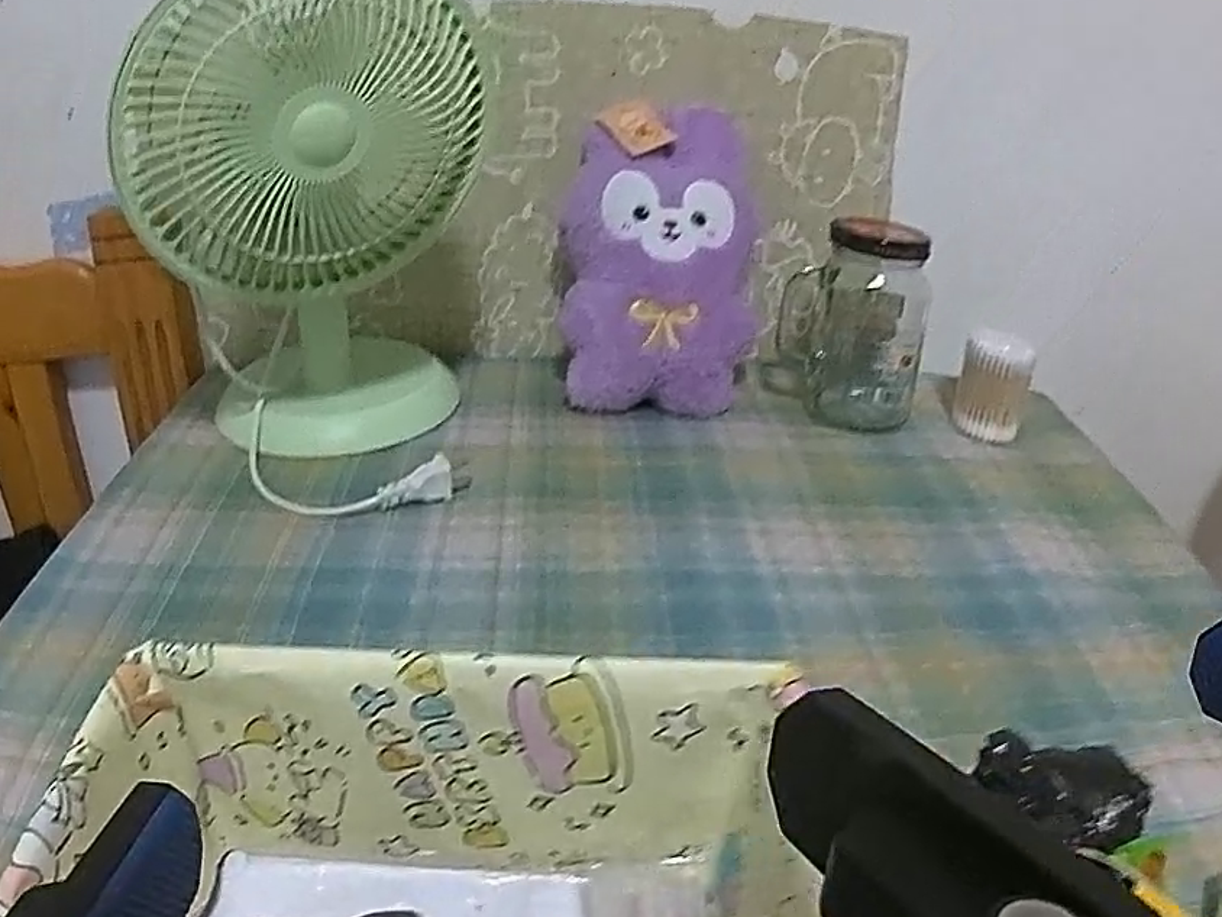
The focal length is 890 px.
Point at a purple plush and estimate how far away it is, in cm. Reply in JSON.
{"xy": [656, 262], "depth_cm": 55.8}
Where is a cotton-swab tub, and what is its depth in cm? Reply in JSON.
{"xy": [993, 383], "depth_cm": 56.3}
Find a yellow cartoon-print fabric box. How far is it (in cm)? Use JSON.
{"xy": [446, 727], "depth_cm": 24.9}
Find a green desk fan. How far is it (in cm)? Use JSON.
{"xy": [304, 173], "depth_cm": 42.0}
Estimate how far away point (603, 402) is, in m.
0.60
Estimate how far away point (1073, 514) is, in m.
0.50
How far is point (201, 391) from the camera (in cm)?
64.9
